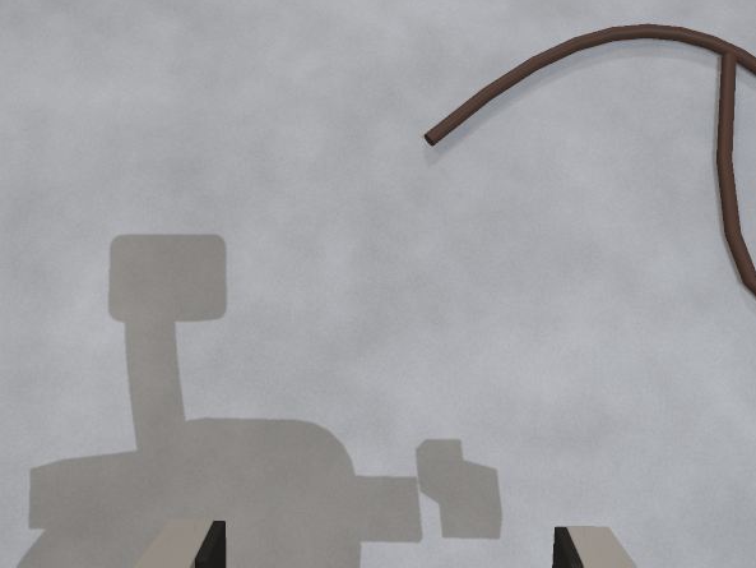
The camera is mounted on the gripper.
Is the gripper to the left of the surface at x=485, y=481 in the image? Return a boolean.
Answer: True
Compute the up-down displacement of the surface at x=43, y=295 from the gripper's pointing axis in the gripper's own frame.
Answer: The surface at x=43, y=295 is 0.029 m up.
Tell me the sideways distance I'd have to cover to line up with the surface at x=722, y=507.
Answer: Close to 0.106 m to the right.
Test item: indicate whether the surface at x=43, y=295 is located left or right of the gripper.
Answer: Hmm, left.
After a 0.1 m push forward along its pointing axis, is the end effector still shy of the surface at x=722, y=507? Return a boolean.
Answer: False
